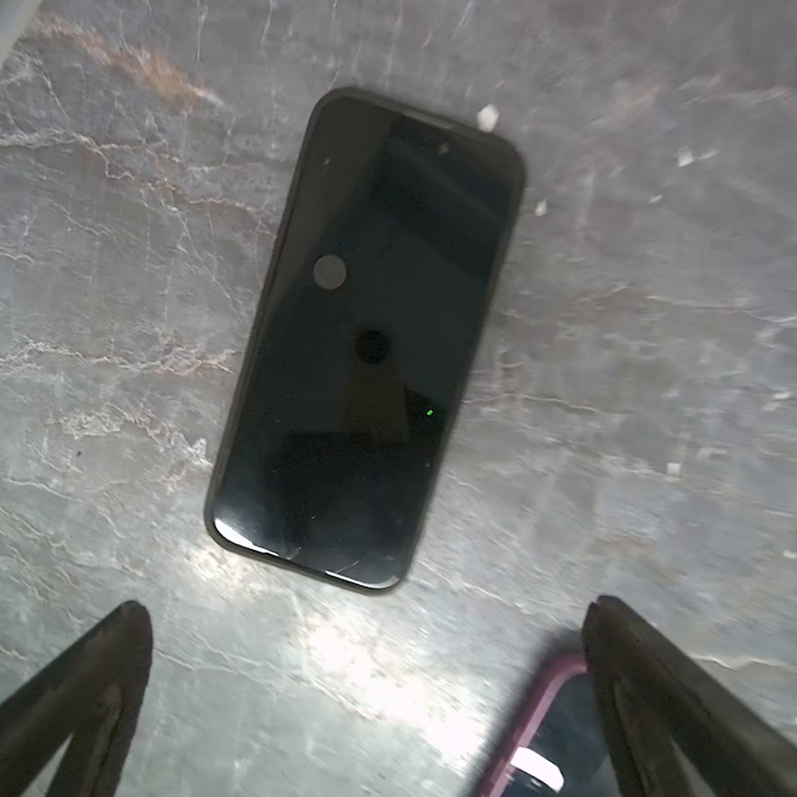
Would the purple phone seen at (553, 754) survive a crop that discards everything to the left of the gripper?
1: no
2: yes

2

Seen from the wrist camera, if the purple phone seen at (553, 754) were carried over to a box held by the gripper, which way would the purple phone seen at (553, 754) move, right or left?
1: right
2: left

2

